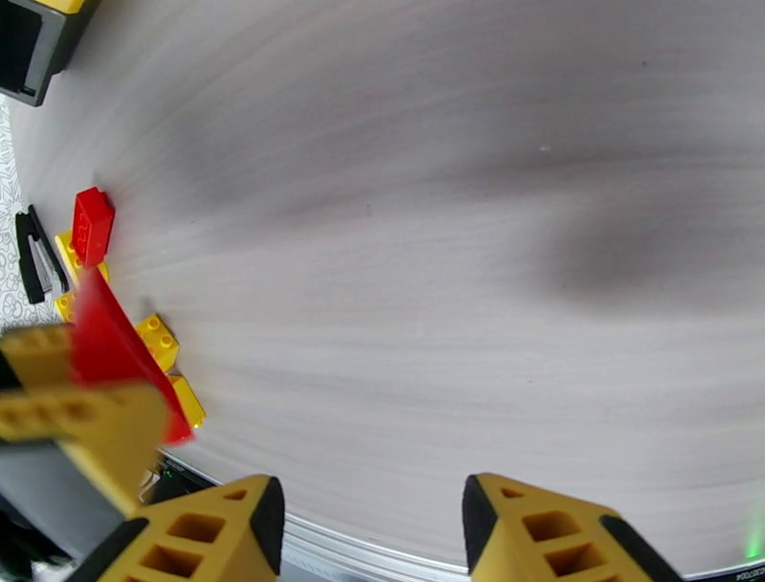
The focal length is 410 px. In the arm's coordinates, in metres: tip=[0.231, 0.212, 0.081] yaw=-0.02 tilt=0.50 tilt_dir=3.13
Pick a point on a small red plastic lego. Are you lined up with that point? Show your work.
Small red plastic lego: at (94, 211)
Where the gripper would land: (479, 350)
Gap right in the picture ≈ -0.260 m
Gap up in the picture ≈ 0.038 m
Picture right, in the arm's axes = (cos(yaw), sin(yaw)) = (cos(-0.02), sin(-0.02)) = (1.000, -0.020)
Picture up, in the arm's axes = (-sin(yaw), cos(yaw)) = (0.020, 1.000)
Move = gap right × picture right + gap up × picture up = -0.260 × (1.000, -0.020) + 0.038 × (0.020, 1.000) = (-0.259, 0.043) m
New position = tip + move = (0.231, 0.212) + (-0.259, 0.043) = (-0.028, 0.255) m
Length of the move = √((-0.259)² + 0.043²) = 0.263 m
Lined up (within 0.02 m)? 0.263 ≥ 0.02, so no
